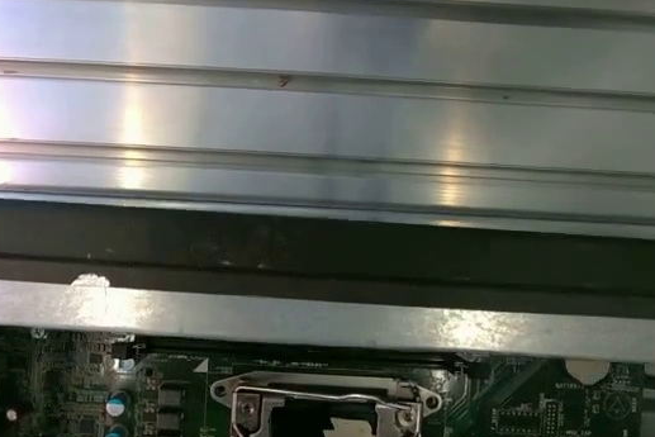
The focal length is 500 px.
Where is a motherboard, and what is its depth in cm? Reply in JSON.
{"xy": [105, 411], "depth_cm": 22.5}
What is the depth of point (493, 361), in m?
0.226
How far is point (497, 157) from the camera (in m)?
0.248
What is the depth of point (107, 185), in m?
0.246
